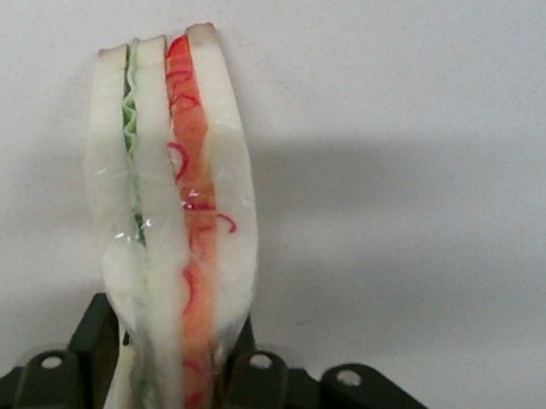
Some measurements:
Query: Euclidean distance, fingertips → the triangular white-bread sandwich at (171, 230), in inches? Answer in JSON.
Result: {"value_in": 1.6}
